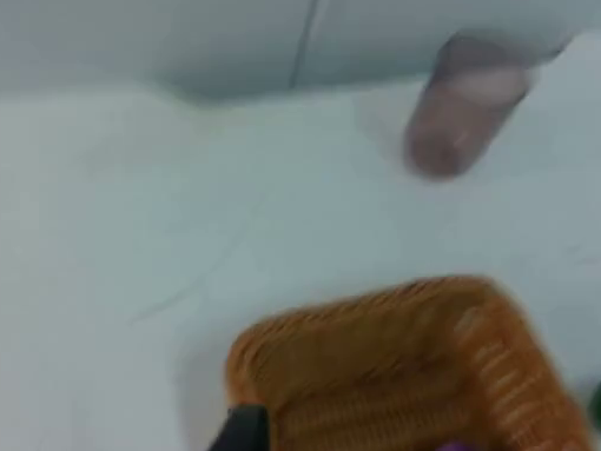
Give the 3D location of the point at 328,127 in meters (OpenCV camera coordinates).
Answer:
(0.024, -0.084, 0.627)

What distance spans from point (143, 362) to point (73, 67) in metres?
0.252

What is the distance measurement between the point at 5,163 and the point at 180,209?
0.134m

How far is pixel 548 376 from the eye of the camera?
0.455 metres

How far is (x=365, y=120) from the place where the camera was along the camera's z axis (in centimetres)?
64.0

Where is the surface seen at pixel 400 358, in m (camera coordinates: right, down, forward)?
(0.070, 0.094, 0.506)

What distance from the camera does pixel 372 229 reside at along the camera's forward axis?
0.573m

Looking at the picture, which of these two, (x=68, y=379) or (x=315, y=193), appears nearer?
(x=68, y=379)

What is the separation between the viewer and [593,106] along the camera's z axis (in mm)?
708

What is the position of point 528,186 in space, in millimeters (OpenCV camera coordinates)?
(196, -33, 630)

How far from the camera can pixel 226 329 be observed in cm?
49.9

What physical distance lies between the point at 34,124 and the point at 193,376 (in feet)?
0.803

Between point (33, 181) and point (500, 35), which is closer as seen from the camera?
point (33, 181)

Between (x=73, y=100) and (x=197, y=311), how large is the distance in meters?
0.215

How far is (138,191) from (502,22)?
1.286ft

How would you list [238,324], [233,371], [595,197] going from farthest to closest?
[595,197] > [238,324] > [233,371]

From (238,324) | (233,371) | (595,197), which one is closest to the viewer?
(233,371)

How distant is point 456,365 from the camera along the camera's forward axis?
0.507 m

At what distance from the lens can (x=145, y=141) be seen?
58.0 cm

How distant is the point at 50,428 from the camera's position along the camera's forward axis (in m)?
0.440

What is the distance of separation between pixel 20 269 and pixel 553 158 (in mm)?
457

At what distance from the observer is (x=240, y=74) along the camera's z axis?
0.650 meters
